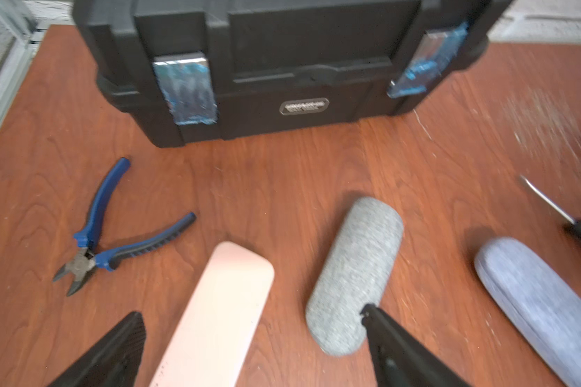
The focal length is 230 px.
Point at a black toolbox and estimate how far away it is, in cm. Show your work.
Position in the image: (290, 59)
Edges: (94, 58), (478, 58)
Apparent size = 478 - 94 = 384 px
Physical size: about 39.1 cm
Depth = focal length * physical size / apparent size = 230 * 39.1 / 384 = 23.4 cm
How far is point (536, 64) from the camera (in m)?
0.43
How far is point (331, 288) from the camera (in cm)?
23.5
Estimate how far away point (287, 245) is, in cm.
28.2
